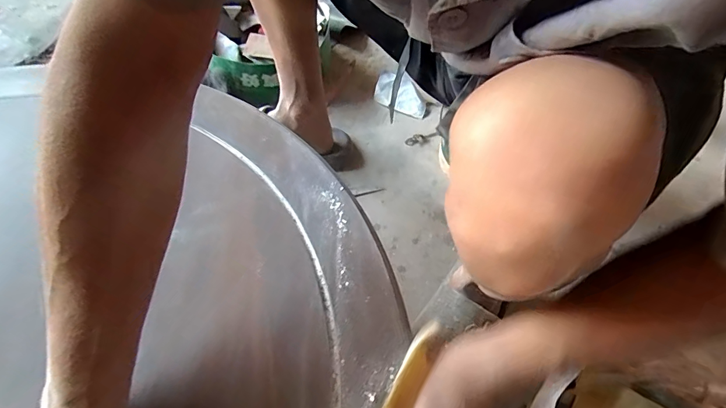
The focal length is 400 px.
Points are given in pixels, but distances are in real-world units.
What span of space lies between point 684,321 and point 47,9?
128.9cm

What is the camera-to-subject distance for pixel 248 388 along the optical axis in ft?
1.032

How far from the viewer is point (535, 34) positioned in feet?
0.720

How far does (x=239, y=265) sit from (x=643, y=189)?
12.31 inches

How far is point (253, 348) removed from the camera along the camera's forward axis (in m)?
0.331

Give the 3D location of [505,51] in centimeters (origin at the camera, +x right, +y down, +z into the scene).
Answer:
(8.3, -8.9, 23.5)

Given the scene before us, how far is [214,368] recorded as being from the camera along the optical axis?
0.320 meters

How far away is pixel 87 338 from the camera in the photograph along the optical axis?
9.71 inches

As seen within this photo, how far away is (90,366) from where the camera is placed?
25.0 cm

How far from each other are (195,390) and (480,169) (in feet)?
0.898

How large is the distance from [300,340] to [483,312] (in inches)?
10.99

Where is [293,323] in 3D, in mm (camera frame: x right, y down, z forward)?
(-59, 103, 347)

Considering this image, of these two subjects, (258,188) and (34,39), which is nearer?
(258,188)

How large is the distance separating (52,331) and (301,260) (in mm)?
191

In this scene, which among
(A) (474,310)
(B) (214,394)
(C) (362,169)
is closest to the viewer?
(B) (214,394)

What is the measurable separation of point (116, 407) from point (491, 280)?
0.258 meters

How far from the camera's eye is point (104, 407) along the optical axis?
26.0 centimetres

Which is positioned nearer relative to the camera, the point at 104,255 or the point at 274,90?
the point at 104,255

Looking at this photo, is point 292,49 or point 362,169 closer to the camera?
point 292,49

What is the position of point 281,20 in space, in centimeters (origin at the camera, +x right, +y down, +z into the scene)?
(-11.7, -26.3, 57.6)

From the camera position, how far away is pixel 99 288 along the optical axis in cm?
24.3

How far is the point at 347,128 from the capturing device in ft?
2.566

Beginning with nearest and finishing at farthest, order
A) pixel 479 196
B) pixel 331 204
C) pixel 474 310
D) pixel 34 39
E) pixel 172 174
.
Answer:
pixel 479 196, pixel 172 174, pixel 331 204, pixel 474 310, pixel 34 39
